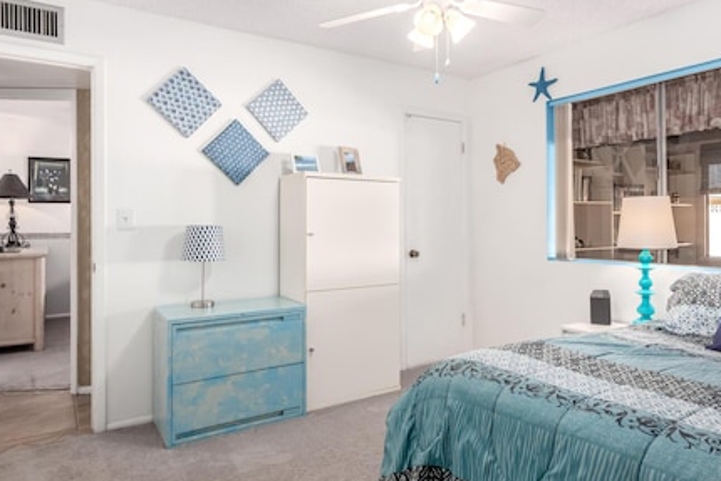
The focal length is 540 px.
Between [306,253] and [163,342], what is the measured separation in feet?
3.11

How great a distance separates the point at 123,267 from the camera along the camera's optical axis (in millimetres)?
3339

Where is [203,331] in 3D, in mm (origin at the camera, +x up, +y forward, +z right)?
(-495, 3092, -852)

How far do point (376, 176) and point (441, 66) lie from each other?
4.14 ft

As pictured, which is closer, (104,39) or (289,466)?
(289,466)

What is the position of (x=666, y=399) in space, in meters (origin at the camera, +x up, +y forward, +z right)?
(-0.45, 1.45, 0.86)

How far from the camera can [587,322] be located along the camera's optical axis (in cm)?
355

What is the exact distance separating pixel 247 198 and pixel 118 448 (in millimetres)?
1619

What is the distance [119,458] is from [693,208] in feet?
11.6

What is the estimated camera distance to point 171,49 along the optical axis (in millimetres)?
3426

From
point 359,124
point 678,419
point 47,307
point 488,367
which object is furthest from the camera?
point 47,307

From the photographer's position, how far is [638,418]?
52.4 inches

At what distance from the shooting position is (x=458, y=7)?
2.32m

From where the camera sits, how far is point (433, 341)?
448 centimetres

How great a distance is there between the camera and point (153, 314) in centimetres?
342

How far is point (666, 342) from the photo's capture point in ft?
7.10

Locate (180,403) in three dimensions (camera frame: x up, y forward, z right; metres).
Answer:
(-0.87, 3.03, -0.95)

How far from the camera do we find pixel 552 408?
1472 mm

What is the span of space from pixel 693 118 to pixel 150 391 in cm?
371

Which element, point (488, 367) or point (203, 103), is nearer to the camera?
point (488, 367)

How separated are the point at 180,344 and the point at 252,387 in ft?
1.62

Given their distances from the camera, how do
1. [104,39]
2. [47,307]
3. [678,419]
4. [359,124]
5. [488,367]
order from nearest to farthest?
[678,419] → [488,367] → [104,39] → [359,124] → [47,307]
